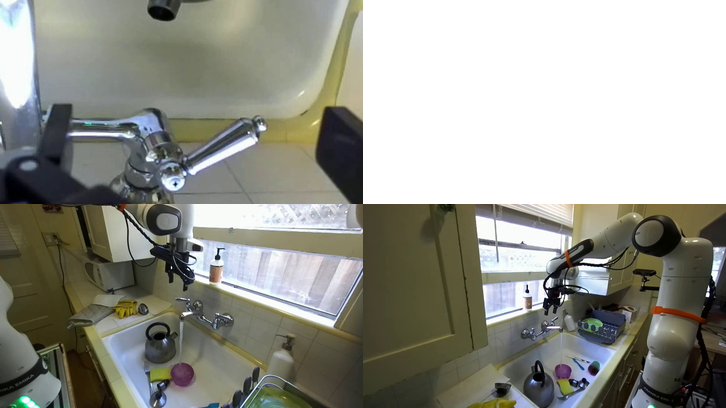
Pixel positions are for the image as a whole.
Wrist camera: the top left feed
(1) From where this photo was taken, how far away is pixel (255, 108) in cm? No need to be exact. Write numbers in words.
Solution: sixty centimetres
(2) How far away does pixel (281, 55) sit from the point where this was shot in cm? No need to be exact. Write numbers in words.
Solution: sixty-three centimetres
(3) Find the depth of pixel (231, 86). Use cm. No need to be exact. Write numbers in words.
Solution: sixty-two centimetres
